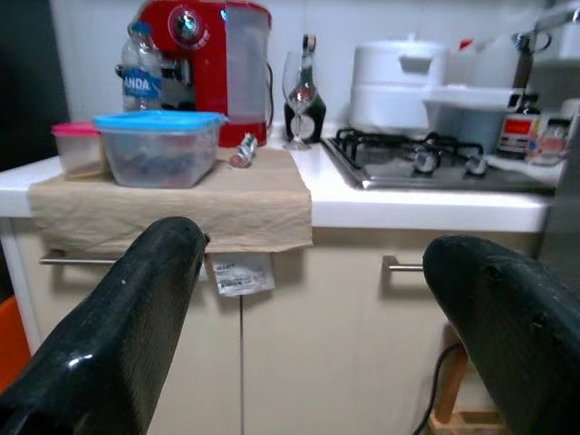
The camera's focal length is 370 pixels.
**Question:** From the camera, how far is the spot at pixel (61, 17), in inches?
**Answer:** 34.1 inches

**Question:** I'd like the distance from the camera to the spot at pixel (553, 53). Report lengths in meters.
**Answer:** 0.846 meters

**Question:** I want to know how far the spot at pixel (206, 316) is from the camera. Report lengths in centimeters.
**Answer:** 50.8 centimeters

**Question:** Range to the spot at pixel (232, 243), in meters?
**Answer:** 0.439 meters

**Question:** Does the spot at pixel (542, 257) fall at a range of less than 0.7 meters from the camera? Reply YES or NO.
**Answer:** YES

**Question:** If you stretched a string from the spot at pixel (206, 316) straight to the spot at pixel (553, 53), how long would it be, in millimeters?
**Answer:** 944 millimeters

